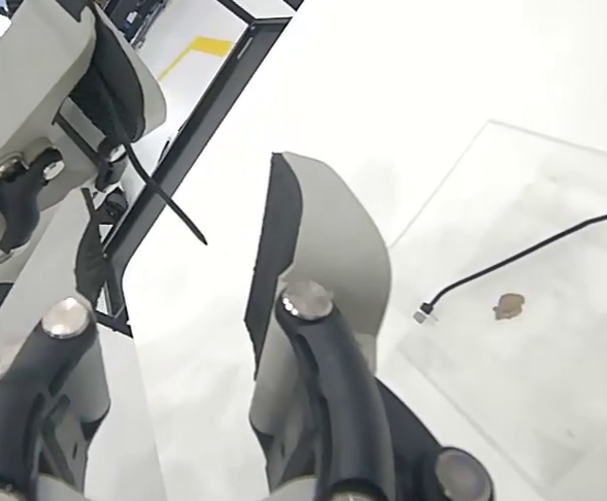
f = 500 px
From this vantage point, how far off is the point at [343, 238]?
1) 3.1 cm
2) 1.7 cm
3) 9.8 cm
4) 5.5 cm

3

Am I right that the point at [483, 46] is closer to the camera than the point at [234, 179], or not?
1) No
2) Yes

2

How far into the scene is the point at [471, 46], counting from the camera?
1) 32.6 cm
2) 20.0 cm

1

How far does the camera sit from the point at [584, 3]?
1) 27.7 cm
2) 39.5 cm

1

